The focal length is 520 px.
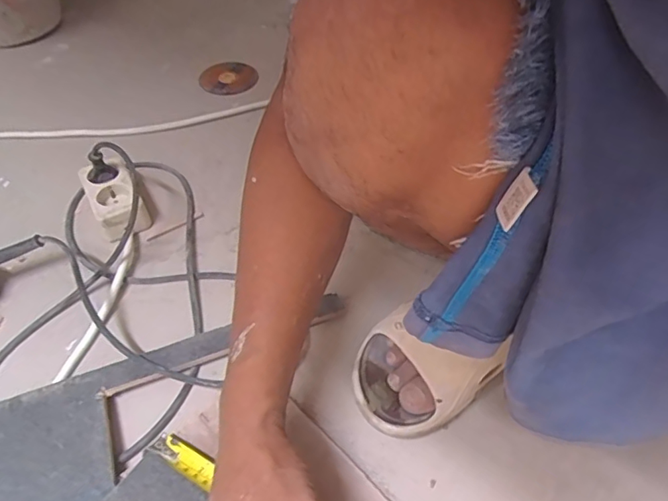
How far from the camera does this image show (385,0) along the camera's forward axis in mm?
165

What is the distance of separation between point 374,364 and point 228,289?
0.627 feet

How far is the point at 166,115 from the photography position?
1.358m

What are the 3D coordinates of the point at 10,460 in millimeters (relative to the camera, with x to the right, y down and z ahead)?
(-270, 176, 431)

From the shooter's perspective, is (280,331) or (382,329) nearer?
(280,331)

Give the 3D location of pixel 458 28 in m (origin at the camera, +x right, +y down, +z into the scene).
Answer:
(0.039, -0.069, 0.161)

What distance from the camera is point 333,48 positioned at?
0.186 meters

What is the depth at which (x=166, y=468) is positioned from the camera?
1.383ft

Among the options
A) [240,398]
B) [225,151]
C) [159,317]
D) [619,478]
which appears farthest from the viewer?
[225,151]

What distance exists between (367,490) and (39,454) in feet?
0.910

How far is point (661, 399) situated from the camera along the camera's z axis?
0.730 ft

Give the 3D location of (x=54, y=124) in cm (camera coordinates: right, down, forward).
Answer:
(-56.6, -25.6, 104.5)

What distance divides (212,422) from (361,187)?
0.334m

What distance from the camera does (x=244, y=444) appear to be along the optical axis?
332 mm

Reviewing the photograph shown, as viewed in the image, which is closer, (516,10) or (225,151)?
(516,10)

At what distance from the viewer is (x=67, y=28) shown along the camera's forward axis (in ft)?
3.379

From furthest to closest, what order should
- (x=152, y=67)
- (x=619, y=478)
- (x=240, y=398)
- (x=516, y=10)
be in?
(x=152, y=67) > (x=619, y=478) > (x=240, y=398) > (x=516, y=10)

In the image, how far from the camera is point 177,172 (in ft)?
2.310

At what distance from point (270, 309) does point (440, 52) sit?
242 millimetres

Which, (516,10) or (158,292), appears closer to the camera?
(516,10)

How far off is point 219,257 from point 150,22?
36.98 inches

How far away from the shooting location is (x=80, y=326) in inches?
21.18

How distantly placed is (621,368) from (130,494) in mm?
366
